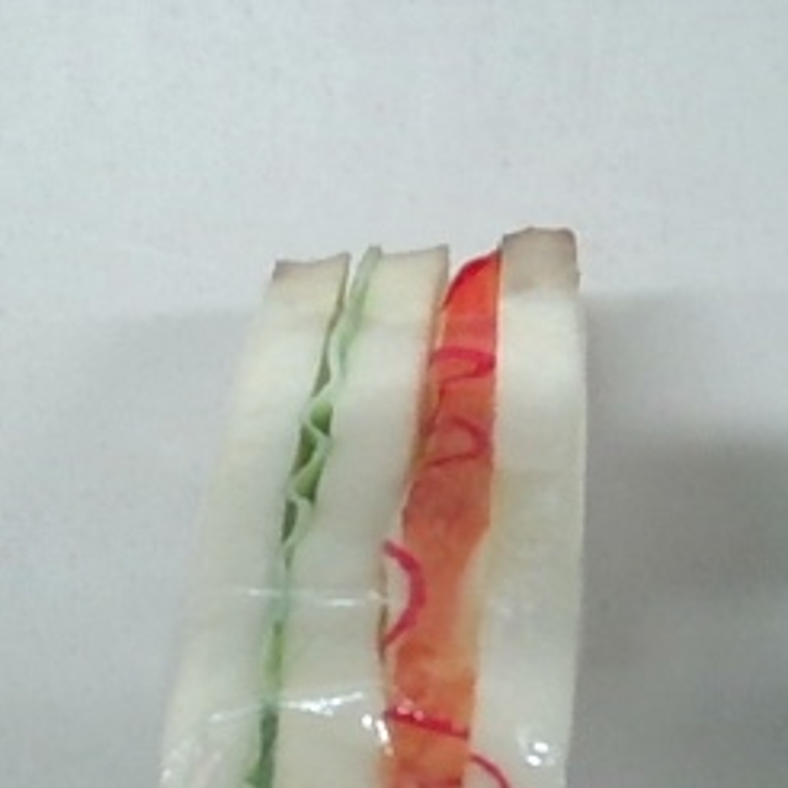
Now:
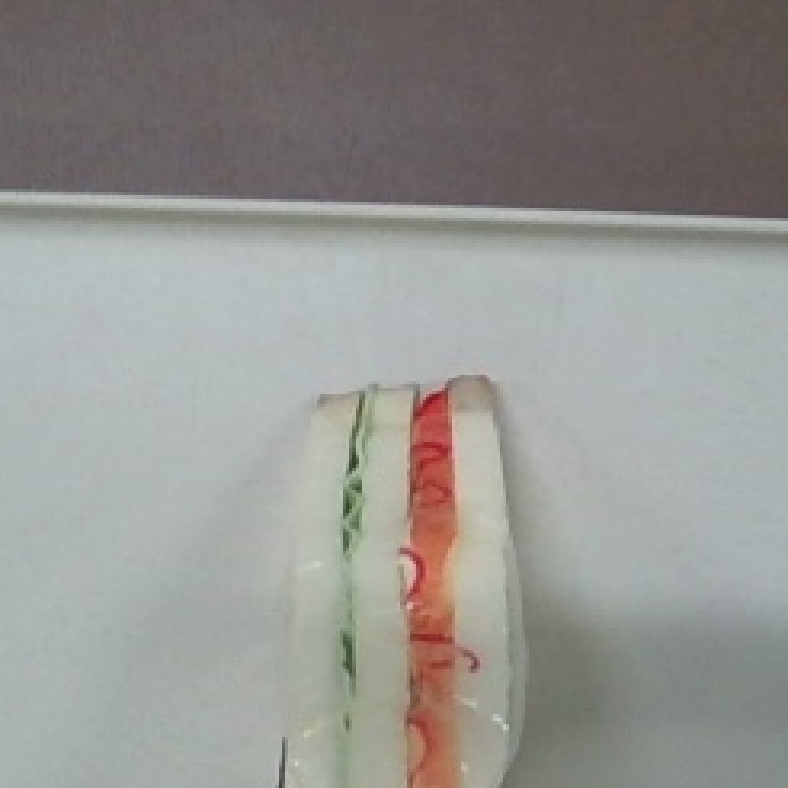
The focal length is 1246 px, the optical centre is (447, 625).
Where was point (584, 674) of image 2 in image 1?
[685, 517]
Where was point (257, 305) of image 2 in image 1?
[185, 30]
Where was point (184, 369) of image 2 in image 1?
[94, 136]
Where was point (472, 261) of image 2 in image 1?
out of view
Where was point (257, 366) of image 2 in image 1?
[195, 121]
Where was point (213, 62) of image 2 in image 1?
out of view
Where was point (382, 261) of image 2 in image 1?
out of view
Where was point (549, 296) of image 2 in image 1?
out of view
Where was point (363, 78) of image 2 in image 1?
out of view
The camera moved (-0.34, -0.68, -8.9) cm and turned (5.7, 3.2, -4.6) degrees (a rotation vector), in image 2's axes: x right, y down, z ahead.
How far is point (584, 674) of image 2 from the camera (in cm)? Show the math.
In image 1: (685, 517)
Lens distortion: small
Corrected for the turn = (685, 517) rotated by (-5.7, -3.2, 4.6) degrees = (616, 658)
Parallax in x = 616 − 584 = 32 px
Pixels from centre = 616 − 447 = 169 px
Depth = (focal length × move right − pixels from centre × move ahead) ÷ parallax = (1246 × (-0.34) − 169 × (-8.9)) ÷ 32 = (-423.64 − (-1504.1)) ÷ 32 = 1080.46 ÷ 32 = 33.8 cm
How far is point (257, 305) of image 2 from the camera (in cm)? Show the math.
In image 1: (185, 30)
Lens distortion: small
Corrected for the turn = (185, 30) rotated by (-5.7, -3.2, 4.6) degrees = (167, 149)
Parallax in y = 149 − 305 = -156 px
Pixels from centre = 149 − 625 = -476 px
Depth = (focal length × move down − pixels from centre × move ahead) ÷ parallax = (1246 × (-0.68) − (-476) × (-8.9)) ÷ (-156) = (-847.28 − 4236.4) ÷ (-156) = -5083.68 ÷ (-156) = 32.6 cm
